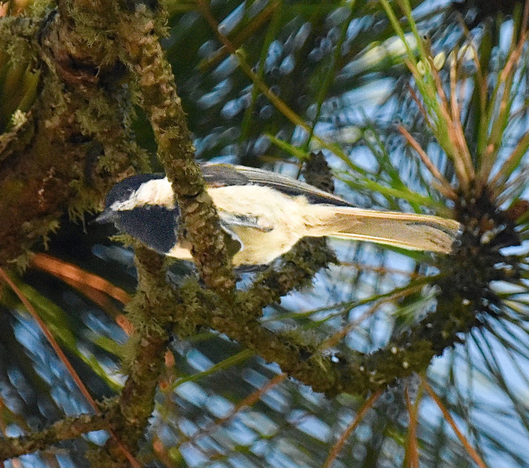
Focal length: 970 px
est. length of the bird: 11.7 cm
the bird depth from viewpoint: 33.2 cm
